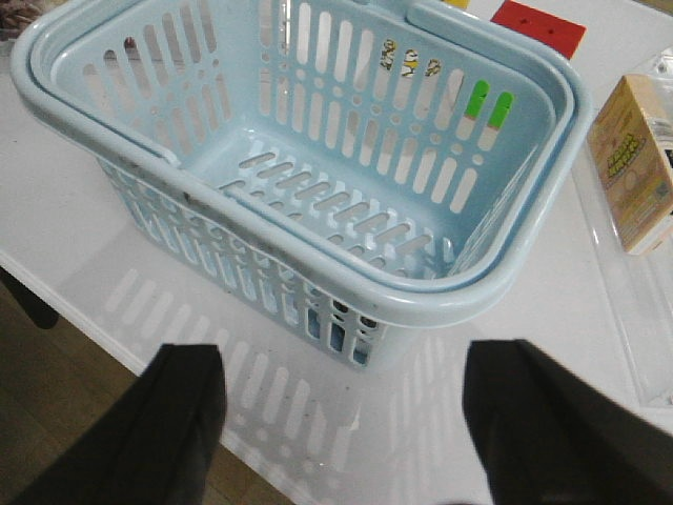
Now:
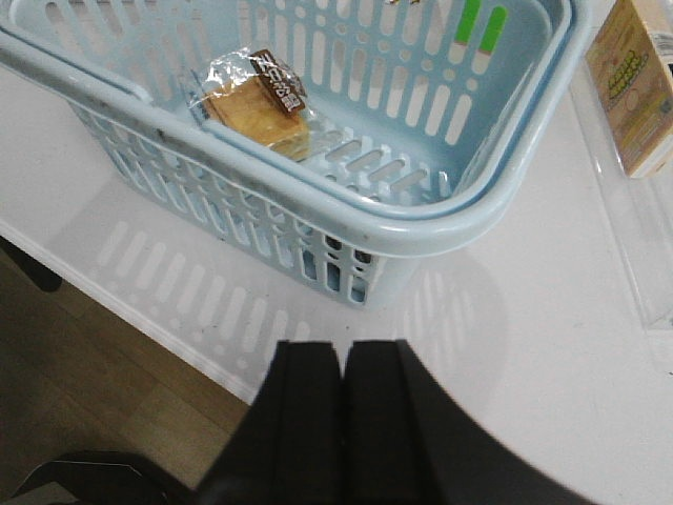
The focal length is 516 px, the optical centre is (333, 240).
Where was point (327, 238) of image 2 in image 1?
[335, 302]
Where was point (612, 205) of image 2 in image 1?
[610, 280]
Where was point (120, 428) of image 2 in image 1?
hidden
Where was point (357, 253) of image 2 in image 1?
[363, 318]
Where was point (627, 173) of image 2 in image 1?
[624, 249]
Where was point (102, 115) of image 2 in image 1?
[130, 174]
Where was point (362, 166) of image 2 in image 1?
[369, 228]
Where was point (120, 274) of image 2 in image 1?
[126, 321]
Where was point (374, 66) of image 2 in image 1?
[386, 136]
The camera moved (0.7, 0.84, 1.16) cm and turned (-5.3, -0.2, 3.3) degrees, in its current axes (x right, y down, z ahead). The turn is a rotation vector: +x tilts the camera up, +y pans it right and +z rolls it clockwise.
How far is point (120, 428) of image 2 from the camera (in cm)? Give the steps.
Match in image 1: hidden, so can't triangulate
Estimated depth ≈ 110.3 cm
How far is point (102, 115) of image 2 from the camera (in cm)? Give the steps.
Match in image 1: (130, 174)
Lens distortion: small
Without the rotation = (130, 174) rotated by (5.3, 0.2, -3.3) degrees = (124, 137)
Disparity in x = 124 - 102 = 22 px
Pixels from centre = 124 - 333 = -209 px
Depth = (focal length · move right - pixels from centre · move ahead) / disparity = (516 · 0.7 - (-209) · 1.16) / 22 = (361.2 - (-242.44)) / 22 = 603.64 / 22 = 27.4 cm
